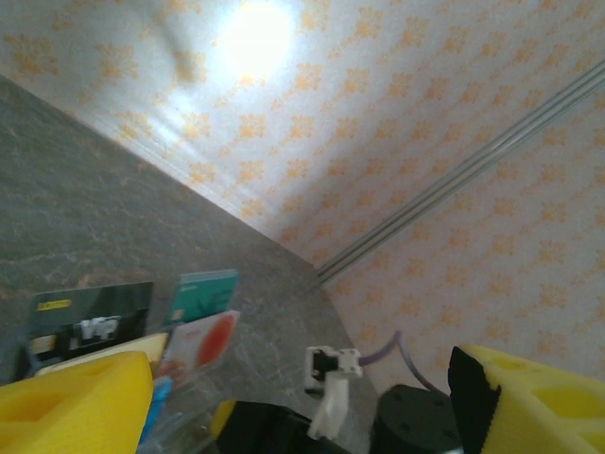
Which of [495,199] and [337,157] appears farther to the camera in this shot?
[495,199]

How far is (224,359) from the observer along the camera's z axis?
0.446 metres

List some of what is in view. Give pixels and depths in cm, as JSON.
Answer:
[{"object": "dark card", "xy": [90, 323], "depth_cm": 21.9}]

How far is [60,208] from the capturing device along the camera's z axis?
382mm

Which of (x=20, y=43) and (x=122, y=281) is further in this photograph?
(x=20, y=43)

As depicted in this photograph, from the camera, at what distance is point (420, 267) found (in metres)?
0.907

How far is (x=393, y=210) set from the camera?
96.4 centimetres

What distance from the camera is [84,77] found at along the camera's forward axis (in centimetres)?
48.9

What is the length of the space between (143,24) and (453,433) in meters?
0.544

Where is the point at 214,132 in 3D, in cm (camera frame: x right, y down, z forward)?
(-14.0, -15.9, 62.1)

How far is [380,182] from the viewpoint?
86.4 centimetres

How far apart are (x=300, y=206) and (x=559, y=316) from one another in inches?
22.08

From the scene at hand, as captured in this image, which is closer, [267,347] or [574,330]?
[267,347]

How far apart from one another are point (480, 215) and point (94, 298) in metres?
0.862

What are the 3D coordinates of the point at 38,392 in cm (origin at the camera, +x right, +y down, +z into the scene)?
(-5.1, 3.2, 7.2)

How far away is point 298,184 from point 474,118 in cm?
42.2

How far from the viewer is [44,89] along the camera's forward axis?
479 millimetres

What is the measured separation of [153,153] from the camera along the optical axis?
1.985 ft
